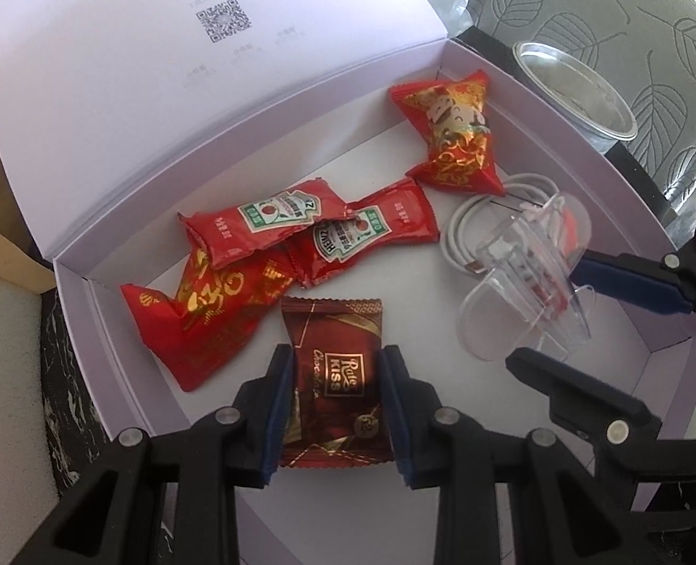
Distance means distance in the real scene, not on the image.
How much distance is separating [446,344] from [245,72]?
0.142 meters

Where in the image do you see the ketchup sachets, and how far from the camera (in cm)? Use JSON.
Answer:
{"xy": [305, 221], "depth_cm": 13.4}

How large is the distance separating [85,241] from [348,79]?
0.430 feet

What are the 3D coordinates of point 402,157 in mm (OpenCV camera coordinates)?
(31, -69, 172)

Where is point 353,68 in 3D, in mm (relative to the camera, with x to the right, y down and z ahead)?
(3, -95, 123)

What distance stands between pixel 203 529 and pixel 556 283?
0.122 meters

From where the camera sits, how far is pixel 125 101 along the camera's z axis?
0.089m

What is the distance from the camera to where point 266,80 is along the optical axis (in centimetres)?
10.9

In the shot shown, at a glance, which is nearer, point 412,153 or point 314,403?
point 314,403

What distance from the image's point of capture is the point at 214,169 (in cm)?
12.0

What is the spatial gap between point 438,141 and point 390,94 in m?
0.037

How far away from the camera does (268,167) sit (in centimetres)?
14.2

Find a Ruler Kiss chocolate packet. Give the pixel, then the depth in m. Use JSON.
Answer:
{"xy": [330, 381], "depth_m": 0.115}

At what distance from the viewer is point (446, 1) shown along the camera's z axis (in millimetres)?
151

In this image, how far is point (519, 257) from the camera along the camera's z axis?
99 mm

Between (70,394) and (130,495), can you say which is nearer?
(130,495)

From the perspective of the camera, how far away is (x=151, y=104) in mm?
94

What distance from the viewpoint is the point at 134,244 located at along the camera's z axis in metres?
0.117

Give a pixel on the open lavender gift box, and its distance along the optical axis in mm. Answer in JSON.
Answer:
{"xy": [82, 290], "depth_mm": 99}

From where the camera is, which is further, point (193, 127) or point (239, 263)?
point (239, 263)
